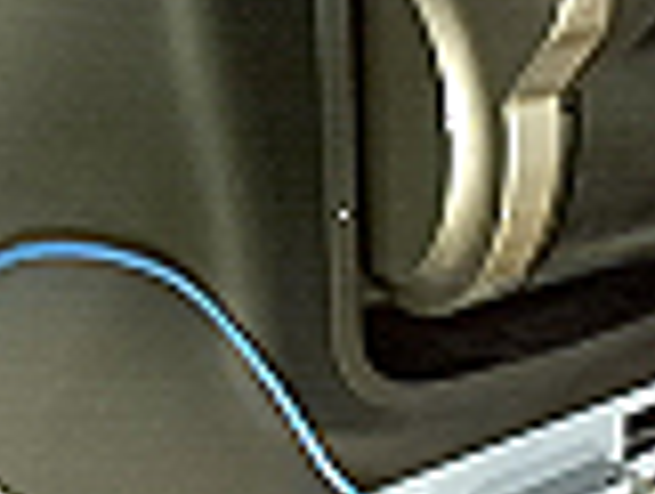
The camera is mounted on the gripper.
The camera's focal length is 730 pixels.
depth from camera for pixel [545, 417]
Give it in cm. About 32.8 cm.
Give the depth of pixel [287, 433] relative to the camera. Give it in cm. 27.5 cm, roughly.
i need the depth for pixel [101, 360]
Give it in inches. I'd say 9.4 in.
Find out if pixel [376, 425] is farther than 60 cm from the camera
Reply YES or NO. NO
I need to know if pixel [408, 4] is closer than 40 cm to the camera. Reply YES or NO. YES
